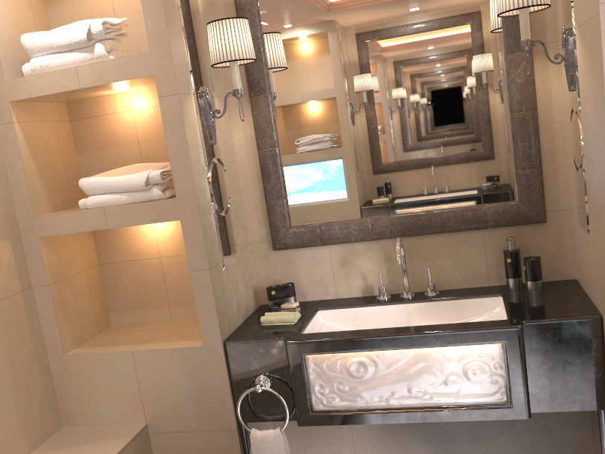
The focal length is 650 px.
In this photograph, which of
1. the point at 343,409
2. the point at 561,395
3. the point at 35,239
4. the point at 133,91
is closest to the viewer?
the point at 561,395

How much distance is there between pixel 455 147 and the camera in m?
2.60

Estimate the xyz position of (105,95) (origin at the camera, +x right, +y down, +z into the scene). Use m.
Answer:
(-0.83, -0.55, 2.77)

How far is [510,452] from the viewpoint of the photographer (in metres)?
2.70

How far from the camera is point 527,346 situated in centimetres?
220

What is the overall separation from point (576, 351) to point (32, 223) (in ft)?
6.72

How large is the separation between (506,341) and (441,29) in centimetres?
121

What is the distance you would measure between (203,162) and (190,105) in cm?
21

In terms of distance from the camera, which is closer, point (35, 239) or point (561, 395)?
point (561, 395)

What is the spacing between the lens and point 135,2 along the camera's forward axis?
8.84ft

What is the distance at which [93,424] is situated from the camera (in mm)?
2648

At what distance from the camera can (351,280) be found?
111 inches

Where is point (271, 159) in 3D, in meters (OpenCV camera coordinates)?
(-0.13, -0.28, 2.76)

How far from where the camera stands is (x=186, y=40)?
2433 millimetres

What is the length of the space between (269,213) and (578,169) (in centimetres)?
123

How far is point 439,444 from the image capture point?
2.76 metres

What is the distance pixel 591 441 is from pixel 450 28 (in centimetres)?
173

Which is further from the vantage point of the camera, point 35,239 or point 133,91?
point 133,91

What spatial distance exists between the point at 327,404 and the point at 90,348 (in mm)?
1013

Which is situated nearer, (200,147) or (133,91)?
(200,147)

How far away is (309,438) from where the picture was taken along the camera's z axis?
114 inches

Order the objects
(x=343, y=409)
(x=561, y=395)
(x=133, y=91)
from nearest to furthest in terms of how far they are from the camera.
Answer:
(x=561, y=395)
(x=343, y=409)
(x=133, y=91)

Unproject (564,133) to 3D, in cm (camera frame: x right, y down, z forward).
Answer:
(101, -36, 252)
